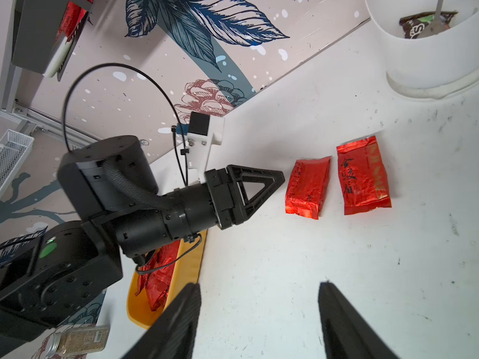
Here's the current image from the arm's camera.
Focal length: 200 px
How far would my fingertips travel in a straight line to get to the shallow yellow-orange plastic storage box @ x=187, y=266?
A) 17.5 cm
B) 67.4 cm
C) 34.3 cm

C)

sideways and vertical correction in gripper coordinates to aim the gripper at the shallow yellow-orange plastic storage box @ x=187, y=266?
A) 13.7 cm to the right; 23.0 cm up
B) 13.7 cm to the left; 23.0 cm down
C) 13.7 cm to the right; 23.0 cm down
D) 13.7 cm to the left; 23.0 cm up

B)

